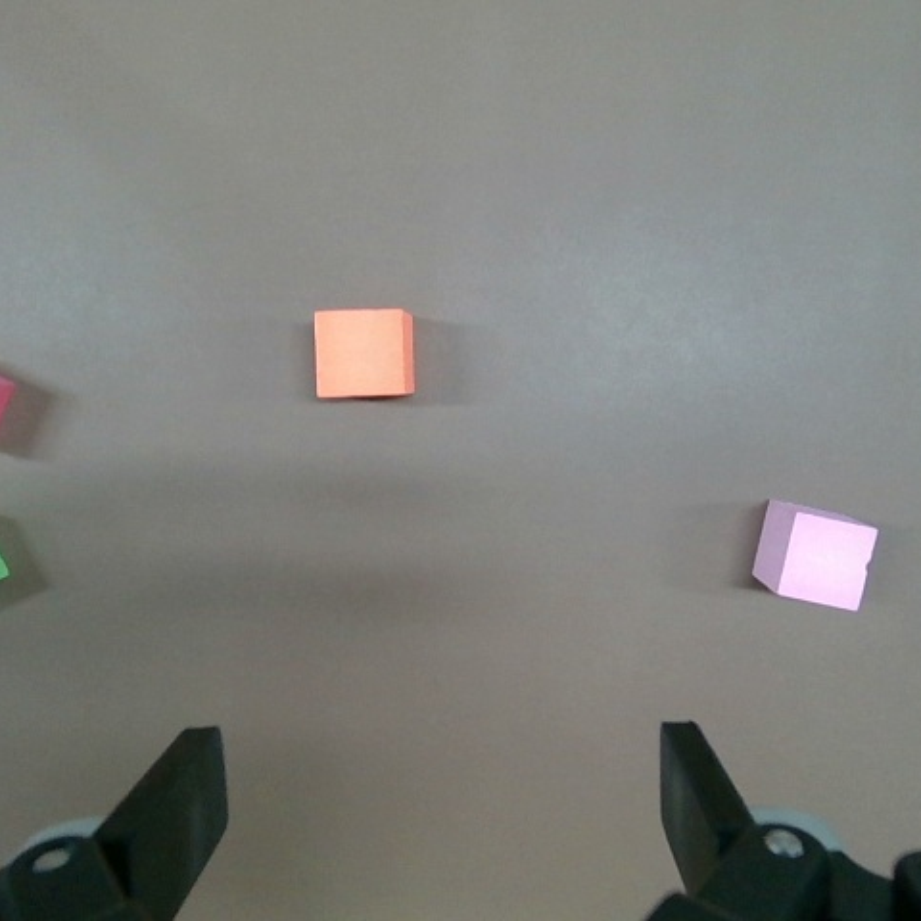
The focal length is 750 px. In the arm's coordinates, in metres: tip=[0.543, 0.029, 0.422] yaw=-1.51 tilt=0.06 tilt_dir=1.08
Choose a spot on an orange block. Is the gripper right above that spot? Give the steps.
Orange block: at (363, 346)
Where the gripper would land: (501, 493)
Error right in the image ≈ -0.093 m
Error up in the image ≈ 0.112 m
Image right, in the arm's axes = (cos(yaw), sin(yaw)) = (cos(-1.51), sin(-1.51)) = (0.061, -0.998)
Image up, in the arm's axes = (-sin(yaw), cos(yaw)) = (0.998, 0.061)
Move = error right · image right + error up · image up = -0.093 · (0.061, -0.998) + 0.112 · (0.998, 0.061) = (0.106, 0.100) m
Goal = tip + move = (0.543, 0.029) + (0.106, 0.100) = (0.649, 0.129) m
Length of the move = √(0.106² + 0.100²) = 0.146 m
Lined up (within 0.02 m)? 0.146 ≥ 0.02, so no
